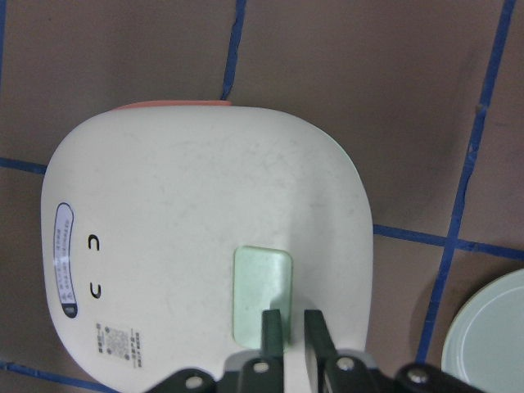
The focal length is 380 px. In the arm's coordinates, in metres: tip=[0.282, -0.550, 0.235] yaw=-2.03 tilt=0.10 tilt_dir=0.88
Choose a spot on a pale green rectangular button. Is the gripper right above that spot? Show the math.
Pale green rectangular button: pixel (262, 287)
Spot straight below the gripper: (294, 304)
Offset right in the picture ≈ -0.016 m
Offset up in the picture ≈ 0.009 m
Picture right, in the arm's axes = (cos(yaw), sin(yaw)) = (cos(-2.03), sin(-2.03)) = (-0.443, -0.896)
Picture up, in the arm's axes = (-sin(yaw), cos(yaw)) = (0.896, -0.443)
Move = offset right · picture right + offset up · picture up = -0.016 · (-0.443, -0.896) + 0.009 · (0.896, -0.443) = (0.015, 0.010) m
Target = tip + move = (0.282, -0.550) + (0.015, 0.010) = (0.297, -0.540) m
Distance to move = √(0.015² + 0.010²) = 0.018 m
Lined up (within 0.02 m)? 0.018 < 0.02, so yes
